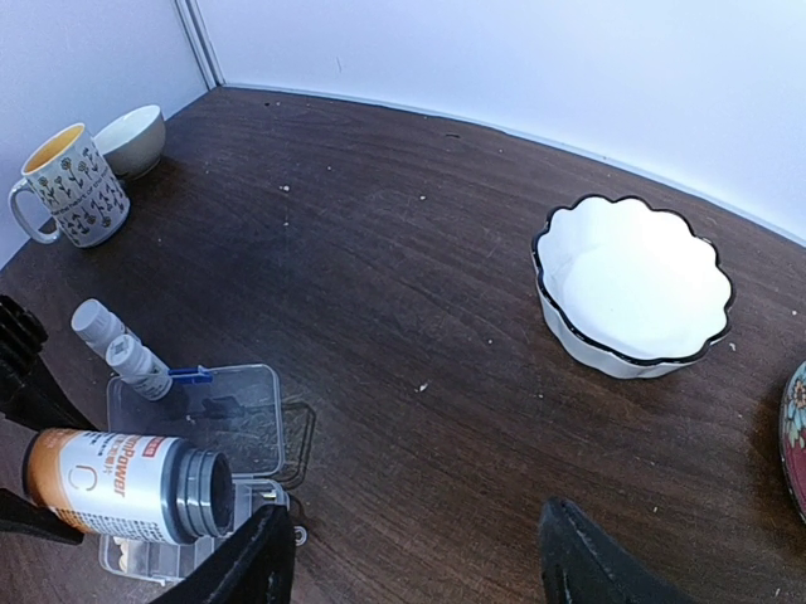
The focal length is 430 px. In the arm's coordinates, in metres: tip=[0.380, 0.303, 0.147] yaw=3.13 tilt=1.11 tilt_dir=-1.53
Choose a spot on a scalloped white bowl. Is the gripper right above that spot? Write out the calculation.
Scalloped white bowl: at (636, 295)
Where the gripper would land: (441, 563)
Error right in the image ≈ 0.145 m
Error up in the image ≈ 0.158 m
Image right, in the arm's axes = (cos(yaw), sin(yaw)) = (cos(3.13), sin(3.13)) = (-1.000, 0.012)
Image up, in the arm's axes = (-sin(yaw), cos(yaw)) = (-0.012, -1.000)
Move = error right * image right + error up * image up = 0.145 * (-1.000, 0.012) + 0.158 * (-0.012, -1.000) = (-0.147, -0.156) m
New position = tip + move = (0.380, 0.303) + (-0.147, -0.156) = (0.233, 0.147) m
Length of the move = sqrt((-0.147)^2 + (-0.156)^2) = 0.214 m
Lined up (within 0.02 m)? 0.214 >= 0.02, so no
